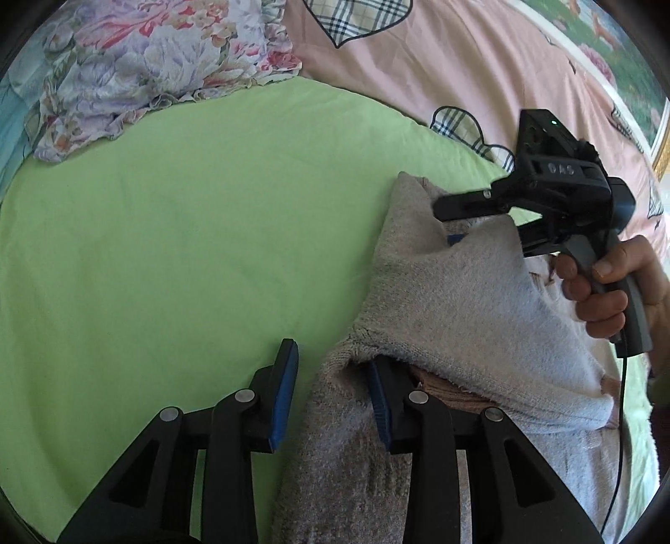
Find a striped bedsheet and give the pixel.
striped bedsheet not found
Determine whether the spot at pixel <302, 201> is positioned farther from the camera than the spot at pixel <159, 279>. Answer yes or no.
yes
Point to the small beige fuzzy knitted sweater.
<452, 301>
Need depth of the light green bedsheet near <189, 234> from the camera.
around 0.150 meters
Determine whether the spot at pixel <433, 220> or the spot at pixel <297, 432> is closer to the camera.
the spot at pixel <297, 432>
